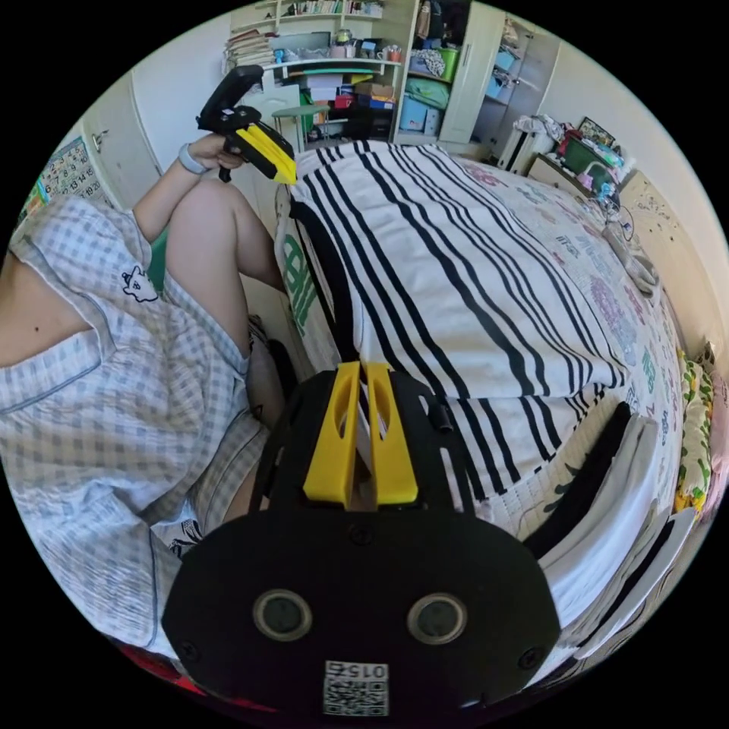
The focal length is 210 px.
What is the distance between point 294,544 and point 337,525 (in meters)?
0.012

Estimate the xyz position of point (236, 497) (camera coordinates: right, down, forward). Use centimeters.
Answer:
(-17.8, 18.3, 23.9)

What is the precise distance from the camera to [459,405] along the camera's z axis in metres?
0.177

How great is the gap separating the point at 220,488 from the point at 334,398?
29.2 cm

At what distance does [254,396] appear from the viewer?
0.474 m

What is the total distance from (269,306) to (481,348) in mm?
711

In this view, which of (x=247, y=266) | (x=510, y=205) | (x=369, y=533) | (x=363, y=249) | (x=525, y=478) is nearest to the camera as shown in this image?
(x=369, y=533)

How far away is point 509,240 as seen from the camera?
25.4 centimetres

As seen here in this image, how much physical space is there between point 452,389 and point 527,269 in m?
0.237

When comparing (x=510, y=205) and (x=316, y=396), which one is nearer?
(x=316, y=396)

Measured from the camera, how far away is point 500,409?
0.572 ft

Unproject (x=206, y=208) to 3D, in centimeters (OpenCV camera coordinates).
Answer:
(-28.5, -29.2, 26.1)

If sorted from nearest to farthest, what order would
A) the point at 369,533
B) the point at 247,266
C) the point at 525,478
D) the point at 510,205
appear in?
the point at 369,533 < the point at 525,478 < the point at 510,205 < the point at 247,266

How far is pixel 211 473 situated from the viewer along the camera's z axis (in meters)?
0.251

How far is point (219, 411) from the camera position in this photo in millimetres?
292

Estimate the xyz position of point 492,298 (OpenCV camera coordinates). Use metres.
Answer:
(0.146, -0.078, 0.206)

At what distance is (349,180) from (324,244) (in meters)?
0.150

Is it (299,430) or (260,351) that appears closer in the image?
(299,430)

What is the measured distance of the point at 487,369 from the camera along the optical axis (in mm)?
180

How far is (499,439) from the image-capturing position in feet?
0.549

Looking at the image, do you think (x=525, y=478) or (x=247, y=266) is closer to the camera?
(x=525, y=478)

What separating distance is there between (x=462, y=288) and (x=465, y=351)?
72 millimetres

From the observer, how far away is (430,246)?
0.704 feet
